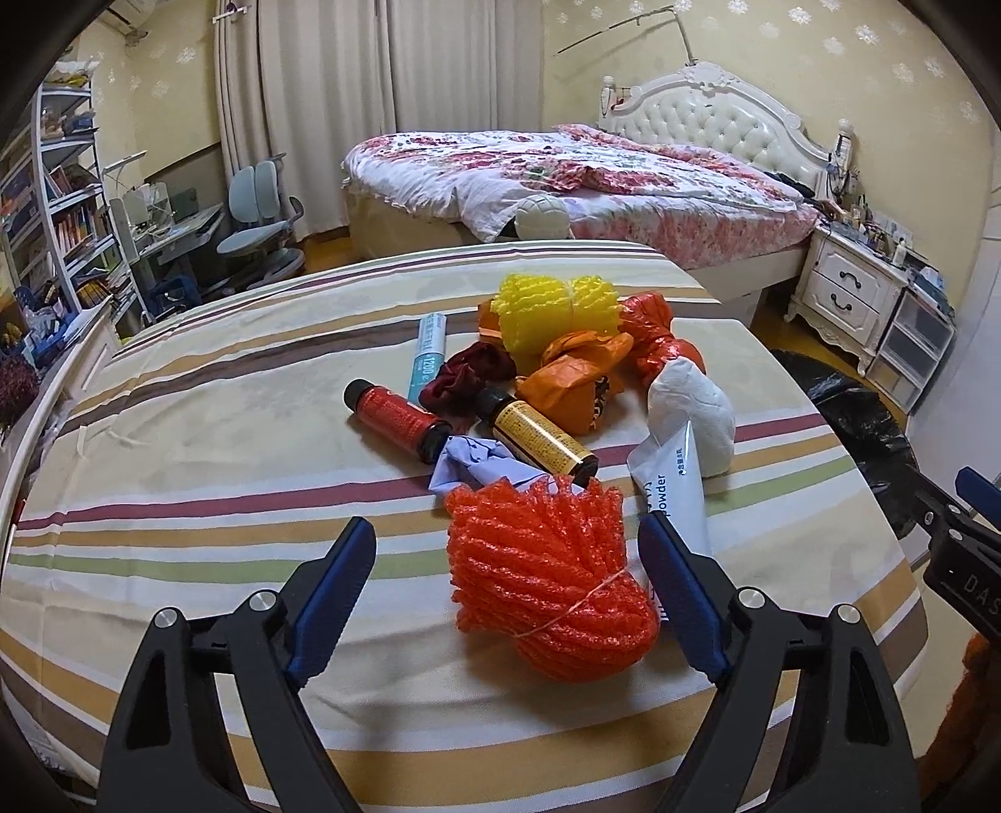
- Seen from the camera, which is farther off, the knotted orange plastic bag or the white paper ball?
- That would be the knotted orange plastic bag.
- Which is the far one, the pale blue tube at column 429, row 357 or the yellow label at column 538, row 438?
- That's the pale blue tube.
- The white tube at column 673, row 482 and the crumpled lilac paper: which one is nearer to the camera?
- That's the white tube.
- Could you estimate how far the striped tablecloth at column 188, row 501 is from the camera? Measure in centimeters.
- Depth: 16.6 cm.
